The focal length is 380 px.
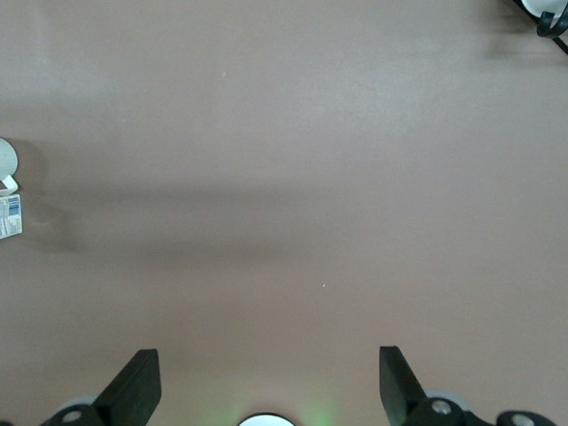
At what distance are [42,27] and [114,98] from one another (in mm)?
153

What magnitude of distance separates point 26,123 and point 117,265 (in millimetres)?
287

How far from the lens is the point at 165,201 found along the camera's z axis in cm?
66.3

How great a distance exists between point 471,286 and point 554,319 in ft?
0.551

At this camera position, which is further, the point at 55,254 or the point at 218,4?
the point at 55,254

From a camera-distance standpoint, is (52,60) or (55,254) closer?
(52,60)

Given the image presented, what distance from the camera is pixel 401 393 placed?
4.55 inches

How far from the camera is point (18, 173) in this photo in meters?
0.670

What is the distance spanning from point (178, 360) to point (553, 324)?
70.6cm

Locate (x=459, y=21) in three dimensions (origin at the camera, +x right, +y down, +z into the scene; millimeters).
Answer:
(270, -295, 565)

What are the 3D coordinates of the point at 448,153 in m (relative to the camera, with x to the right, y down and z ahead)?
(0.272, -0.099, 0.608)

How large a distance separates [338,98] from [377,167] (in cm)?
13.1

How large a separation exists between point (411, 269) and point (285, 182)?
273 millimetres

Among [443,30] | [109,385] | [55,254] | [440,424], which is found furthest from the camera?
[55,254]

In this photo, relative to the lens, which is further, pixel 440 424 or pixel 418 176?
pixel 418 176

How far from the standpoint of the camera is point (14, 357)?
0.755 metres

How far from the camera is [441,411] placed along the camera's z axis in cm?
10.0

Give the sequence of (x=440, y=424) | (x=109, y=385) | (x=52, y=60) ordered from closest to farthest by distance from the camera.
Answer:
(x=440, y=424)
(x=109, y=385)
(x=52, y=60)

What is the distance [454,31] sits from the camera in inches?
22.36

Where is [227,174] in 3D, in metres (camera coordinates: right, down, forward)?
(-0.096, -0.066, 0.644)

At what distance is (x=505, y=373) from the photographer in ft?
2.251

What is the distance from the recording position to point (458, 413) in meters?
0.099

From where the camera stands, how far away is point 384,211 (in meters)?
0.637
